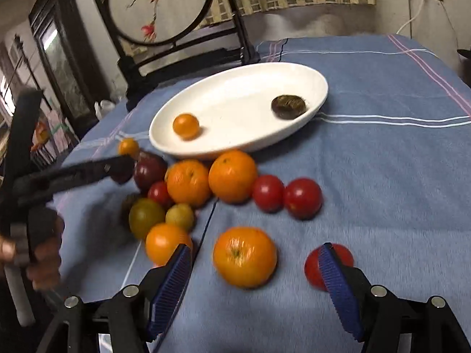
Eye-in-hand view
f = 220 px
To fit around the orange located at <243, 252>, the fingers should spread 4.2 cm.
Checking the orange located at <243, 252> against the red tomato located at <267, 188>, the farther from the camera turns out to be the red tomato.
